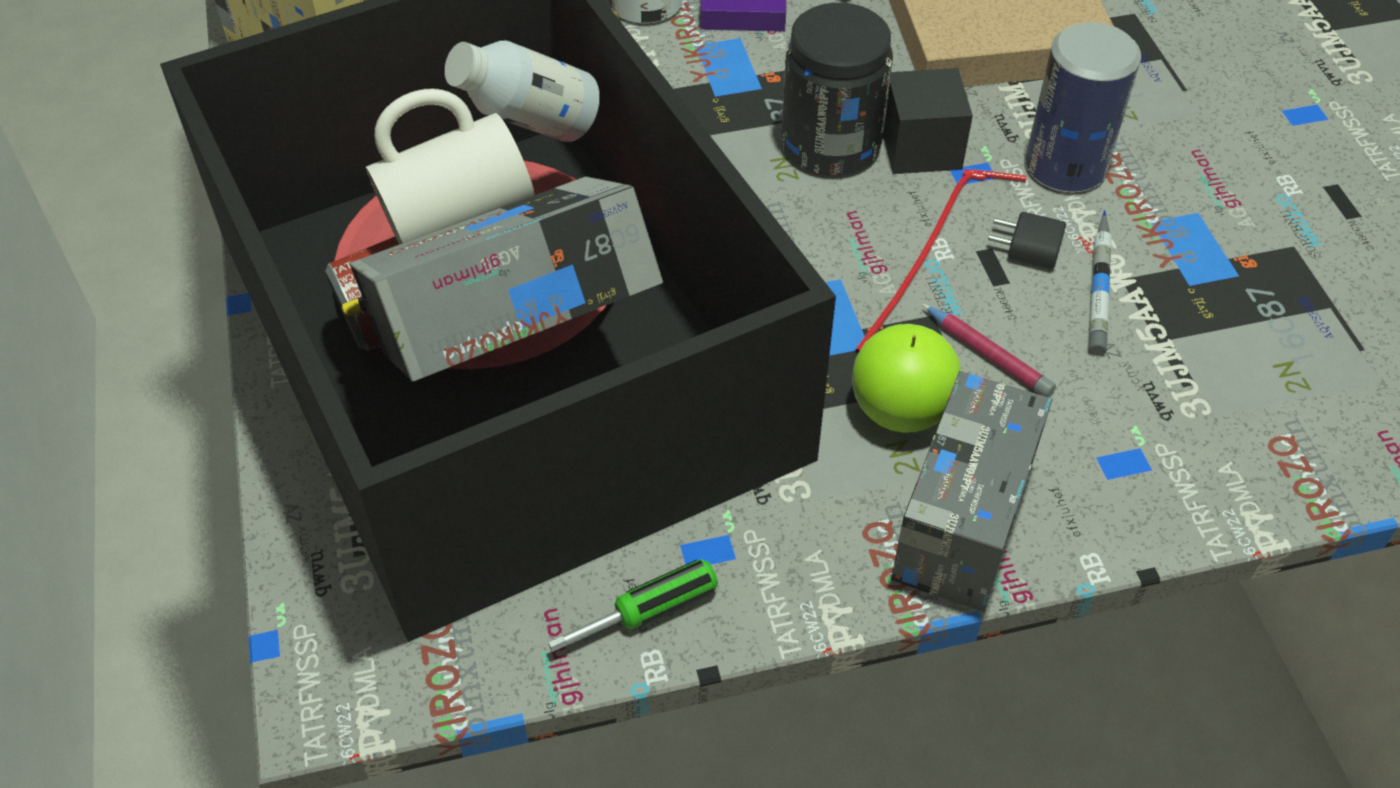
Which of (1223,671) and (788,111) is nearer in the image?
(788,111)

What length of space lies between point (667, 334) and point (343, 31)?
31.6 cm

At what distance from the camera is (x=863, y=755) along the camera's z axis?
1701mm

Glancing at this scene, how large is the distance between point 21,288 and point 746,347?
123.9 centimetres

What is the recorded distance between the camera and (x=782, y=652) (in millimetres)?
923

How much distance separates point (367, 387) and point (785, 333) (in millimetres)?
334

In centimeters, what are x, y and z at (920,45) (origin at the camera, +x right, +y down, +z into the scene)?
(18.6, -29.4, 124.0)

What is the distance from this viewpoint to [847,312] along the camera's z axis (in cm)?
109.7

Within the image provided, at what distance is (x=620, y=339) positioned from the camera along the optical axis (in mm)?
1077

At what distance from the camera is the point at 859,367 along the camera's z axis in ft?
3.285

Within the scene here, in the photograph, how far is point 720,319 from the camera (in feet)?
3.450

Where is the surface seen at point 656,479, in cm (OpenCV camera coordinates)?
(-2.7, 5.4, 93.0)

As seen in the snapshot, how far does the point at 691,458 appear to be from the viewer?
0.933 meters

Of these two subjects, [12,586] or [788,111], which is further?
[12,586]

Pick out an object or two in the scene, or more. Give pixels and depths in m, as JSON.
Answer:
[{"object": "screwdriver", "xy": [651, 600], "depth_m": 0.920}]

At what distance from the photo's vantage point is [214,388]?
203.1 cm

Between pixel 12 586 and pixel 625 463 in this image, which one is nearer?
pixel 625 463

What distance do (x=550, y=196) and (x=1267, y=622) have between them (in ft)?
3.994
